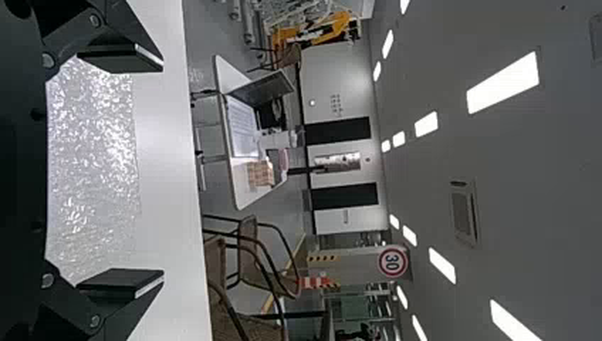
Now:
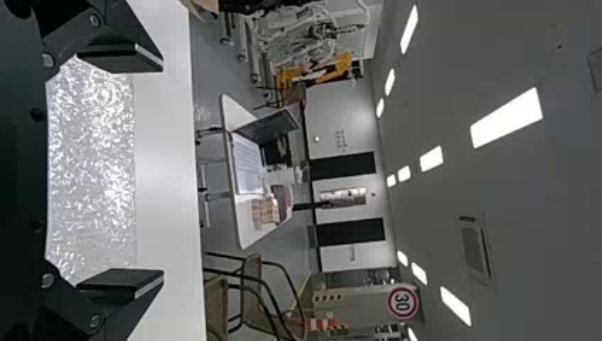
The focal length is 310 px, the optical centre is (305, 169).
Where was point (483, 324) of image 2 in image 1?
[468, 282]
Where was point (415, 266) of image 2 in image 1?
[406, 229]
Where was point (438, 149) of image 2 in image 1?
[433, 115]
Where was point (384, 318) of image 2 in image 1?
[374, 277]
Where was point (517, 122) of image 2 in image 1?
[513, 88]
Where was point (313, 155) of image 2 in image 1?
[307, 119]
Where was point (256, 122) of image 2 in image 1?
[250, 85]
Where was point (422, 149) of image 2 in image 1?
[417, 115]
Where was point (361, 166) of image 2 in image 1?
[356, 132]
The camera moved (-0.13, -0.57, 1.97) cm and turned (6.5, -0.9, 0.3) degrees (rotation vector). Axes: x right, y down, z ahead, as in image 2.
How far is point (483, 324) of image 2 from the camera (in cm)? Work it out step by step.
Match in image 1: (468, 282)
Lens distortion: small
Without the rotation = (468, 282) rotated by (-6.5, 0.9, -0.3) degrees = (483, 324)
Shift in x = 483 - 483 = 0 px, too small to triangulate
Estimated depth ~ 394.4 cm
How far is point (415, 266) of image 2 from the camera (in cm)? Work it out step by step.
Match in image 1: (406, 229)
Lens distortion: small
Without the rotation = (406, 229) rotated by (-6.5, 0.9, -0.3) degrees = (415, 266)
Shift in x = 415 - 415 = 0 px, too small to triangulate
Estimated depth ~ 722.8 cm
